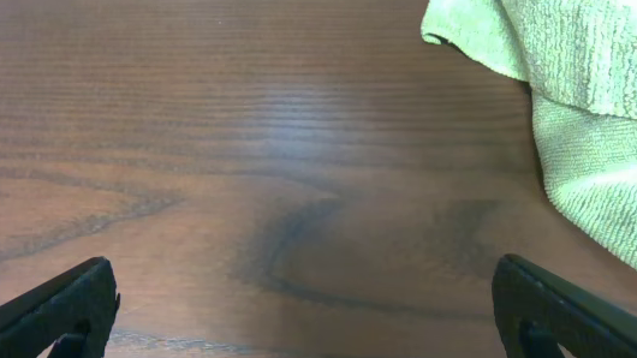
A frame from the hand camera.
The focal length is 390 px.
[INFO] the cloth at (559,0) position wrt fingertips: right by 11.6 cm / up by 5.8 cm / forward by 11.3 cm
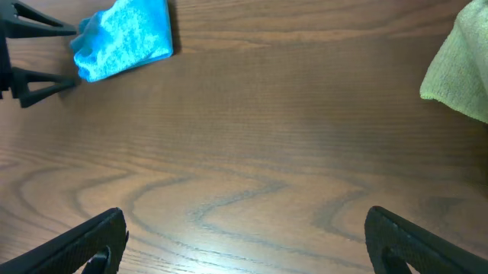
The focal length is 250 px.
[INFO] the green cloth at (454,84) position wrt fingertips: right by 20.6 cm / up by 1.8 cm / forward by 16.8 cm
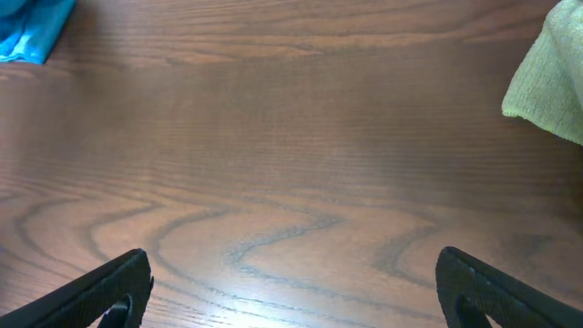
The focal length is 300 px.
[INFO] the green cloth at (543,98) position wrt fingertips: right by 20.6 cm / up by 2.0 cm / forward by 16.8 cm
